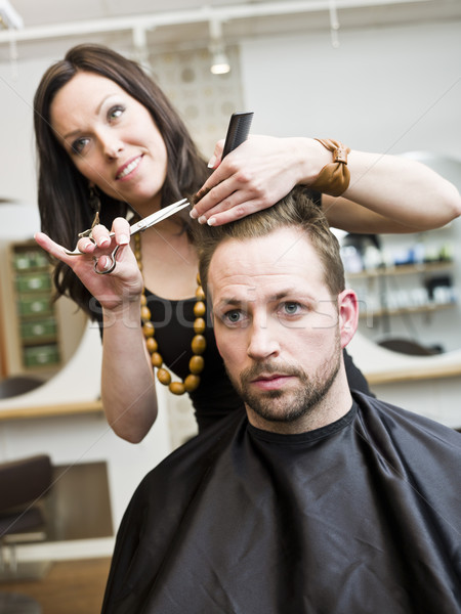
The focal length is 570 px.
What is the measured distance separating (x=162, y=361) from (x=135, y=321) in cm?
20

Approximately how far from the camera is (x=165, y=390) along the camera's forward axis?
3467 millimetres

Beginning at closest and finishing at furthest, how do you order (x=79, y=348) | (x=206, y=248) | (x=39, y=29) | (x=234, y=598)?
(x=234, y=598) < (x=206, y=248) < (x=39, y=29) < (x=79, y=348)

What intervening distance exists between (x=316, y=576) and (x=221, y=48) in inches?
115

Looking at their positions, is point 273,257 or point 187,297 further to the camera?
point 187,297

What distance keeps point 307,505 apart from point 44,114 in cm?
106

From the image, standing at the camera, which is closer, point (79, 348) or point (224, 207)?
point (224, 207)

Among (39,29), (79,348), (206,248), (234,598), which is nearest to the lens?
(234,598)

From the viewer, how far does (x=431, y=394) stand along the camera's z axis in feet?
12.1

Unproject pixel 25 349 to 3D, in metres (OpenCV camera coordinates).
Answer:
(-1.40, 0.29, 3.90)

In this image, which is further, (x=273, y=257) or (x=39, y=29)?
(x=39, y=29)

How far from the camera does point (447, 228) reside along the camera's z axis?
3.88m

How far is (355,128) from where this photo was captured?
3.71 meters

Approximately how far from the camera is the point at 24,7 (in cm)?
349

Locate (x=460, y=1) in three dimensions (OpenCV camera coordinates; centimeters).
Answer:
(142, -189, 353)

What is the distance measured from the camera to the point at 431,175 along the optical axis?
120cm

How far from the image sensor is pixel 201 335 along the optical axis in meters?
1.38

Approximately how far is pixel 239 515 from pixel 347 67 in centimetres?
331

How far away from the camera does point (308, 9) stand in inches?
130

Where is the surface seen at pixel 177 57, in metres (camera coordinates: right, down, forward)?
(-0.36, -1.71, 3.92)

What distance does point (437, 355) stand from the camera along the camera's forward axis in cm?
380

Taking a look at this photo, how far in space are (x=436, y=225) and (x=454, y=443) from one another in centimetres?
47

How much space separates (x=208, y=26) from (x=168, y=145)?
242 cm
